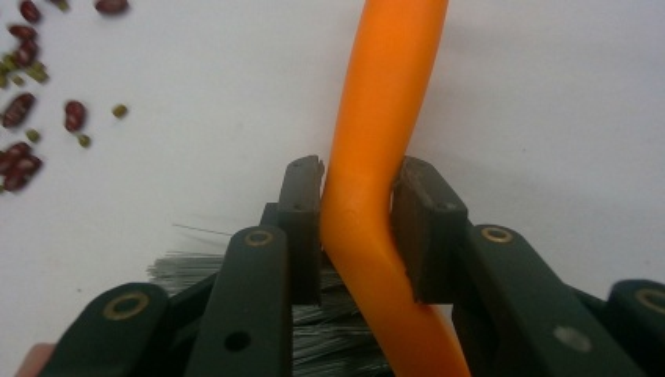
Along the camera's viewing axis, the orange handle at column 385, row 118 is 8.2 centimetres out.
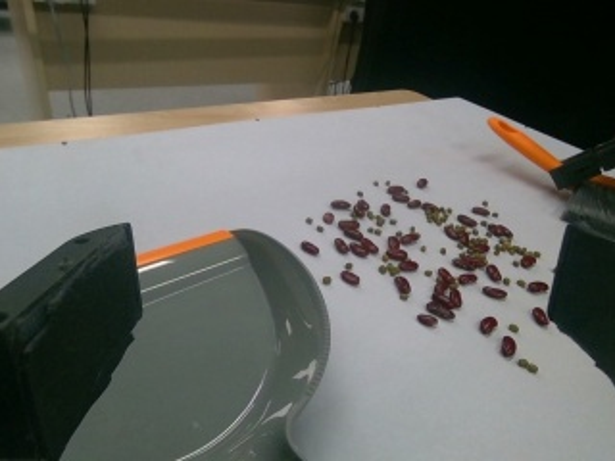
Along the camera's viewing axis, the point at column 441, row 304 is 26.4 centimetres out.
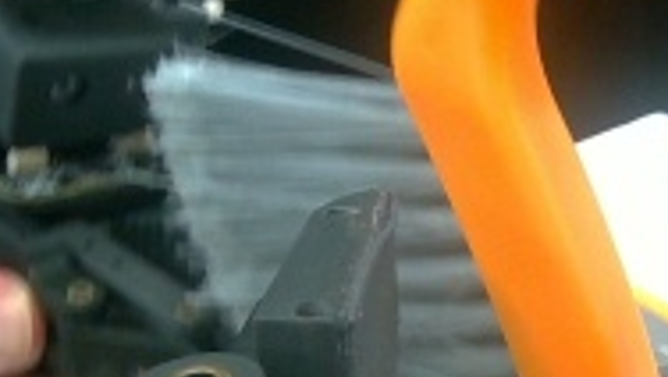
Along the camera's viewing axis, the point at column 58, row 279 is 18.3 centimetres out.
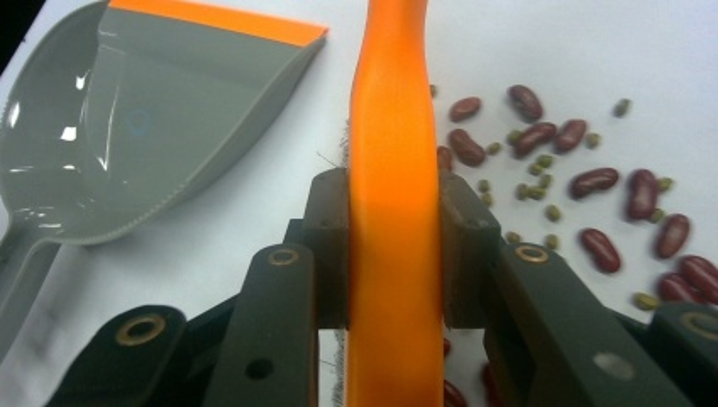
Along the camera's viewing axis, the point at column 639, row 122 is 12.9 centimetres out.
